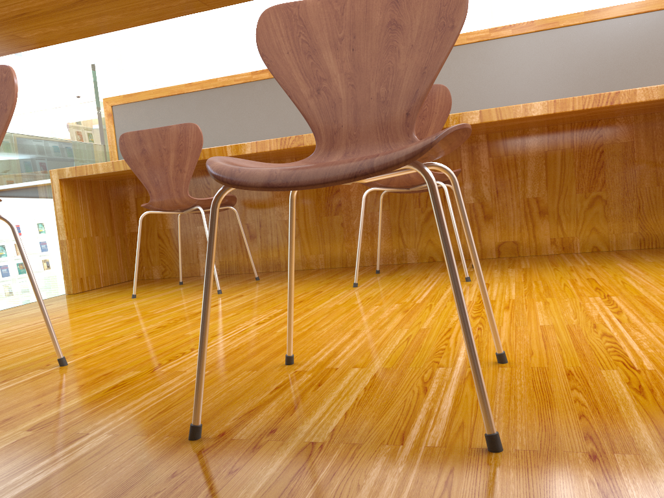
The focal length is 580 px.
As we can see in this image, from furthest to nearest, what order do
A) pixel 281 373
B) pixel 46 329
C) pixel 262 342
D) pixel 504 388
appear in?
1. pixel 46 329
2. pixel 262 342
3. pixel 281 373
4. pixel 504 388

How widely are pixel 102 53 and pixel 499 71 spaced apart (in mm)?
9792

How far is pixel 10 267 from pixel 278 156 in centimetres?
127

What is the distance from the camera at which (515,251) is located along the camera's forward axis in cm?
258

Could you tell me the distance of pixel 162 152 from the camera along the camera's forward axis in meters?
2.31

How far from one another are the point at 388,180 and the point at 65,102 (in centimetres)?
1059

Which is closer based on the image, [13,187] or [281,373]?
[281,373]

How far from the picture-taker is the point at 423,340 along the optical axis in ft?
4.04

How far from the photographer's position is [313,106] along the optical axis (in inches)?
41.1

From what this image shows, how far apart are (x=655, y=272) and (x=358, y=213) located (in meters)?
1.34

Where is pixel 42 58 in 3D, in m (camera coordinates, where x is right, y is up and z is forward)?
(-4.61, 3.03, 9.16)

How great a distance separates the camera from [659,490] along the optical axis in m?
0.56

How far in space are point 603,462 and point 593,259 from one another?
180 cm

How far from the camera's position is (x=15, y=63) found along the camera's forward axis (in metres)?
8.51

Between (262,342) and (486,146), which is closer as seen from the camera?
(262,342)

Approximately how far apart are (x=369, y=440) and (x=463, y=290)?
3.78 ft

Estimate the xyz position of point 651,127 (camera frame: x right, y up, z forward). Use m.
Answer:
(1.31, 0.50, 2.37)

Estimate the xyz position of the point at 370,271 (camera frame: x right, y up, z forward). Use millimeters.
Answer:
(172, -100, 2562)

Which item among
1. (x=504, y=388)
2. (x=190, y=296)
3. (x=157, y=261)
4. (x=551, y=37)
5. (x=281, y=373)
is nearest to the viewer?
(x=504, y=388)

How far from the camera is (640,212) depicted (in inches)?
94.9

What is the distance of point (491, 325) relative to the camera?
1009mm

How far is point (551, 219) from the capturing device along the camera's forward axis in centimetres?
252
